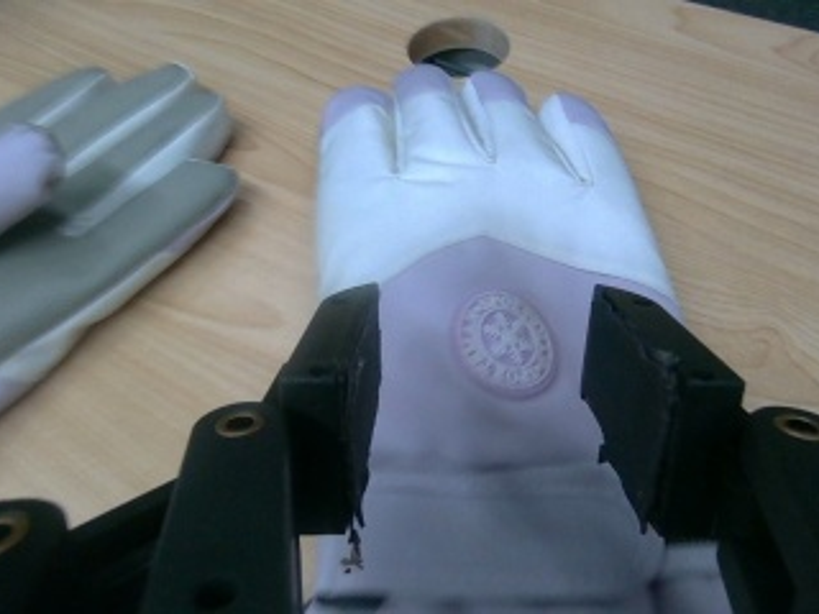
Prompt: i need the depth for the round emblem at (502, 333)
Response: Approximately 14 cm.

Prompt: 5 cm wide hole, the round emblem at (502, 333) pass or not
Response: Yes

